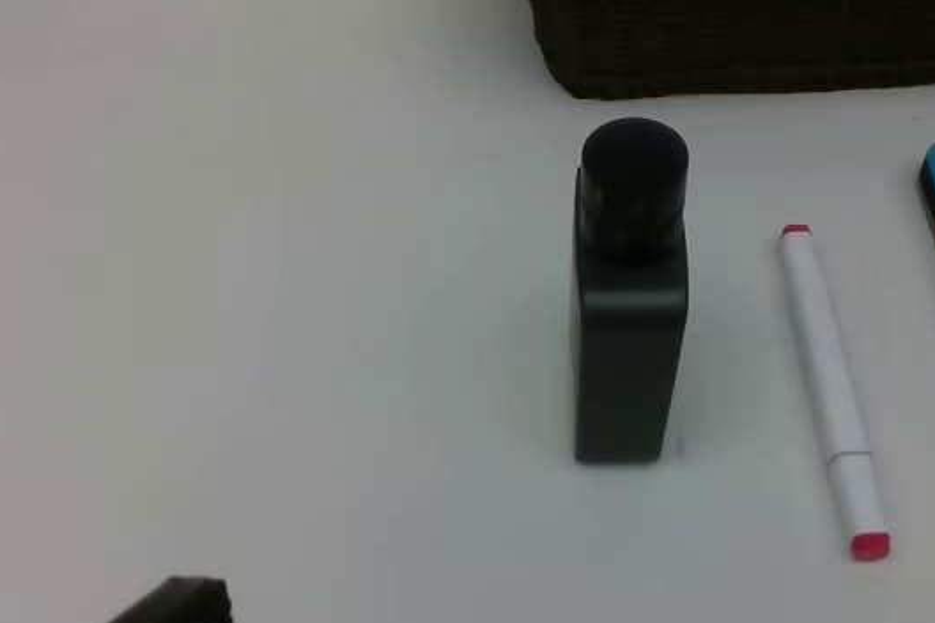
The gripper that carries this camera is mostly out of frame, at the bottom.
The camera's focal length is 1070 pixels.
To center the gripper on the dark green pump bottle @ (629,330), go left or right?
right
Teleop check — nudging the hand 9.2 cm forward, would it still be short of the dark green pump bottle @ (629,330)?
yes
